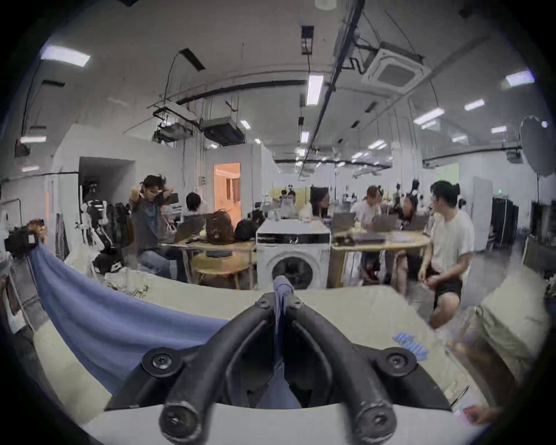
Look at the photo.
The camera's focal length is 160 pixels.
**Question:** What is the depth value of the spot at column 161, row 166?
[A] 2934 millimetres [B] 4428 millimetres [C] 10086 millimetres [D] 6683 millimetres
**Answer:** [B] 4428 millimetres

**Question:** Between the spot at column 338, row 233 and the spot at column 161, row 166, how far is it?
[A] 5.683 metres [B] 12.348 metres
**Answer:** [A] 5.683 metres

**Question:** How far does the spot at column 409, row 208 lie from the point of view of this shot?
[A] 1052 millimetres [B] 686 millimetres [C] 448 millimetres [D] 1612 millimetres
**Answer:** [D] 1612 millimetres

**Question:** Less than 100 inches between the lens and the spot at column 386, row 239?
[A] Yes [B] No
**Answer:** [A] Yes

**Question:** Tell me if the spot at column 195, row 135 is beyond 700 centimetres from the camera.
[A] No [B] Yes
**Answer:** [A] No

